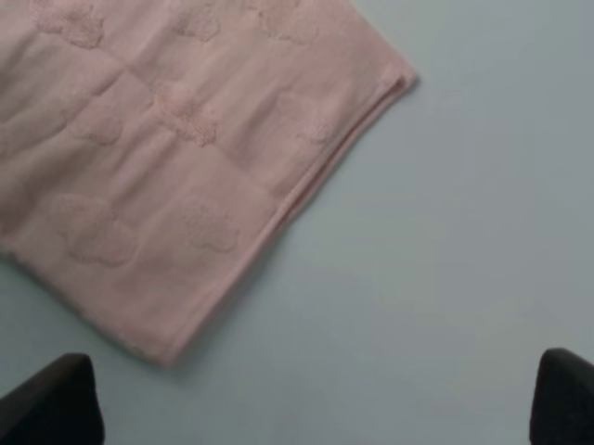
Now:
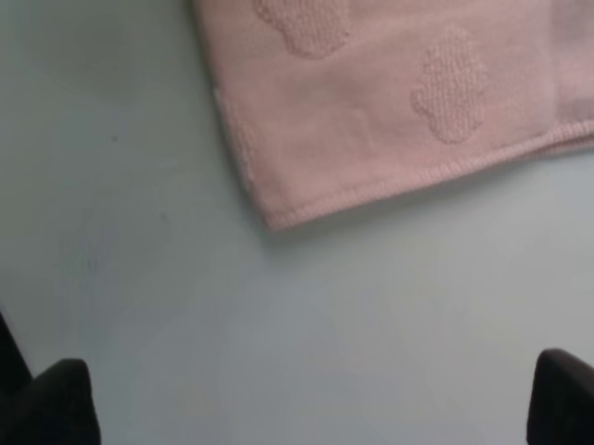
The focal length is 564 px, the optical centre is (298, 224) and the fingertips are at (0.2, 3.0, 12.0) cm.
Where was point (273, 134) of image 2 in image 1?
[130, 314]
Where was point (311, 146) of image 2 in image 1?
[157, 305]
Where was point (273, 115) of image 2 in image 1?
[124, 304]
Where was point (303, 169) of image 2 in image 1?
[161, 320]
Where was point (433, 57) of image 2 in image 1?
[188, 217]
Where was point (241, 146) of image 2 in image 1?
[115, 332]
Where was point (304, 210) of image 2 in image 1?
[177, 341]
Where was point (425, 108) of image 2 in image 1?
[203, 243]
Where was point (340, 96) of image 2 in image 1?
[155, 269]
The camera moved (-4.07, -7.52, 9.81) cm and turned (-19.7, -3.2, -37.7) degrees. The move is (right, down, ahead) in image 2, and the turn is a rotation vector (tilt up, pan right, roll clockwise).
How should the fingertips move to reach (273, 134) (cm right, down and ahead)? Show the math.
Same point in image 1: (130, 314)
Lens distortion: small
Without the rotation = (130, 314) rotated by (19.7, 3.2, 37.7) degrees = (199, 17)
Shift in y = 17 − 134 = -117 px
Pixels from centre = 17 − 224 = -207 px
Depth = (focal length × move down − pixels from centre × move ahead) / shift = (564 × (-7.52) − (-207) × 9.81) / (-117) = (-4241.28 − (-2030.67)) / (-117) = -2210.61 / (-117) = 18.9 cm
Right of the camera = (x − centre x) × depth / focal length = (273 − 298) × 18.9 / 564 = -0.8 cm
Down from the camera = (y − centre y) × depth / focal length = (134 − 224) × 18.9 / 564 = -3.0 cm
From the fingertips = (right, down, depth) − fingertips = (-0.8, -3.0, 18.9) − (0.2, 3.0, 12.0) = (-1.0, -6.0, 6.9) cm
Between the fingers? no
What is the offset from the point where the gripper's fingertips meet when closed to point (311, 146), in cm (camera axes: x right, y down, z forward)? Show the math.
Same point in image 1: (157, 305)
Lens distortion: small
Without the rotation = (157, 305) rotated by (19.7, 3.2, 37.7) degrees = (226, 26)
Shift in y = 26 − 146 = -120 px
Pixels from centre = 26 − 224 = -198 px
Depth = (focal length × move down − pixels from centre × move ahead) / shift = (564 × (-7.52) − (-198) × 9.81) / (-120) = (-4241.28 − (-1942.38)) / (-120) = -2298.9 / (-120) = 19.2 cm
Right of the camera = (x − centre x) × depth / focal length = (311 − 298) × 19.2 / 564 = 0.4 cm
Down from the camera = (y − centre y) × depth / focal length = (146 − 224) × 19.2 / 564 = -2.7 cm
From the fingertips = (right, down, depth) − fingertips = (0.4, -2.7, 19.2) − (0.2, 3.0, 12.0) = (0.2, -5.7, 7.2) cm
Between the fingers? no
